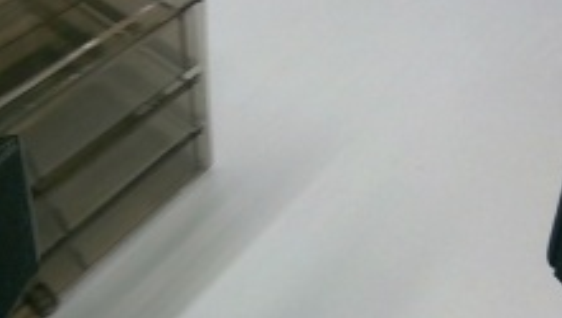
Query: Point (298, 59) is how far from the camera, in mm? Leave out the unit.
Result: 340
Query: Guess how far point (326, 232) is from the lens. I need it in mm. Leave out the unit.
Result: 267
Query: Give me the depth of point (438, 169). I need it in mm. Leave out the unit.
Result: 295
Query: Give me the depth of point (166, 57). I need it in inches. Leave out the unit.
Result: 8.1
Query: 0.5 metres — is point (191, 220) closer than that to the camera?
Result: Yep.
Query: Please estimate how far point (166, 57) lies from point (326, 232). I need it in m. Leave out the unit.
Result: 0.115
